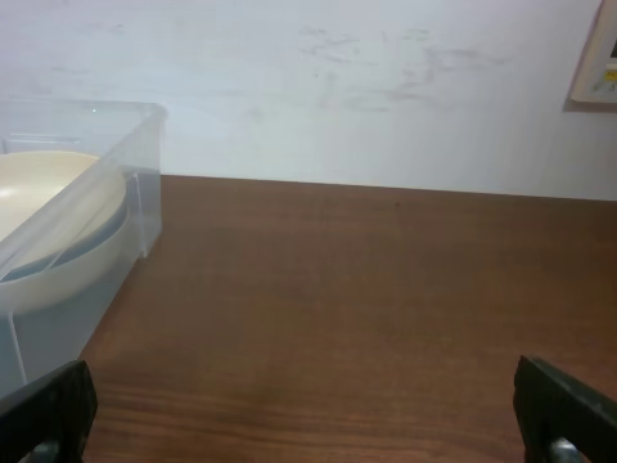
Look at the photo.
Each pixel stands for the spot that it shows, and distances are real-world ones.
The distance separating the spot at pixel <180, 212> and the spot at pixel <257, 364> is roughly 26.6 centimeters.
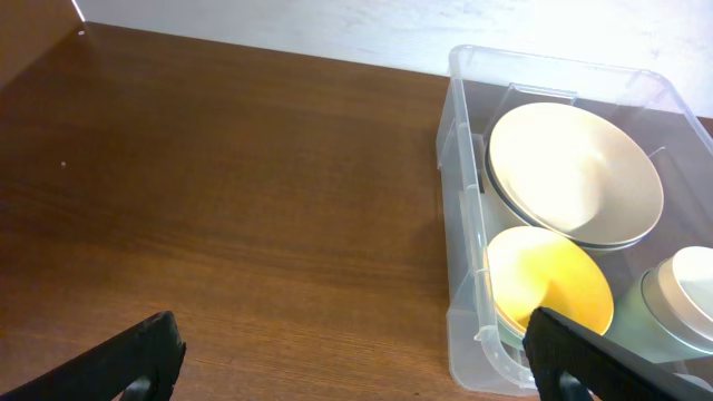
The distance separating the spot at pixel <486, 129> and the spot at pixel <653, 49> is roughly 31.7 centimeters.
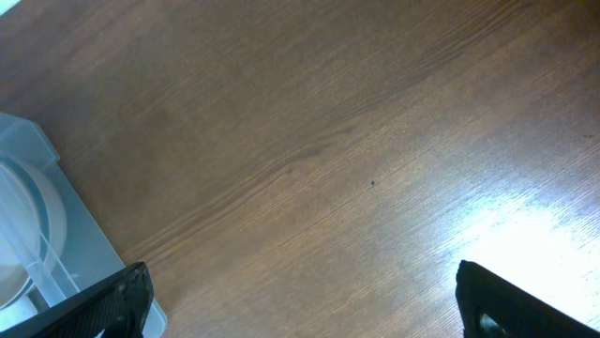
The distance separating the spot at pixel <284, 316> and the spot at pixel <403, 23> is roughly 40.7 centimeters.
